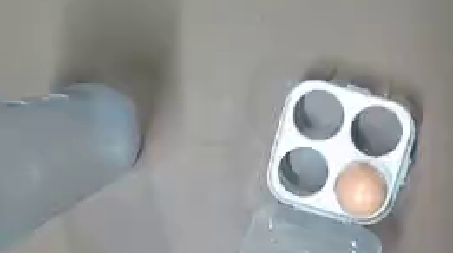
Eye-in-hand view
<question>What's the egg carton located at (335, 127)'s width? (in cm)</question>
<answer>10.5 centimetres</answer>
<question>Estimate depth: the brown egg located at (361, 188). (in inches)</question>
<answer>20.3 inches</answer>
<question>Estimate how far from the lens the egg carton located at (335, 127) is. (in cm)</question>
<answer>53.6 centimetres</answer>
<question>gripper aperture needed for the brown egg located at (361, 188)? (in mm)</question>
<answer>39 millimetres</answer>
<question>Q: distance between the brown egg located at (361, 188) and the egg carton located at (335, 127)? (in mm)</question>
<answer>57 millimetres</answer>
